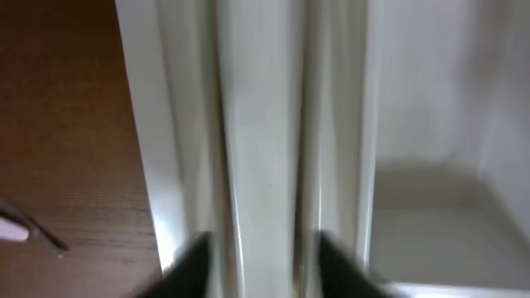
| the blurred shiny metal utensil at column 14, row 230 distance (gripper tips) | 21.4 cm |
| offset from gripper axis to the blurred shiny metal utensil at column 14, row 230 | 18.6 cm left, then 6.9 cm down |
